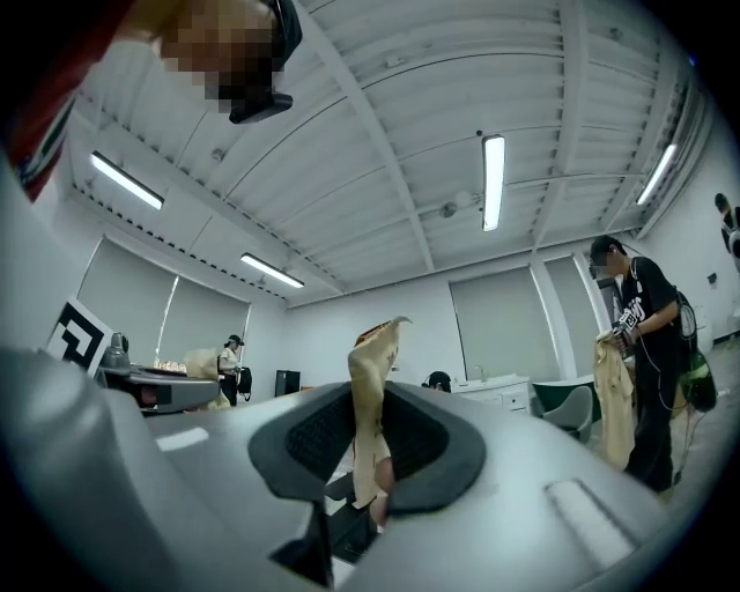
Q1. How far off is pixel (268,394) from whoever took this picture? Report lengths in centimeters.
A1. 326.0 cm

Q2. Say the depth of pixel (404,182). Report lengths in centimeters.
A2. 138.8 cm

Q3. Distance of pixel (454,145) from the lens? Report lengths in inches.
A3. 45.8 in

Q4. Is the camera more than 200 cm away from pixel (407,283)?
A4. Yes

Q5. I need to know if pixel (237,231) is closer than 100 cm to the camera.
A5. No

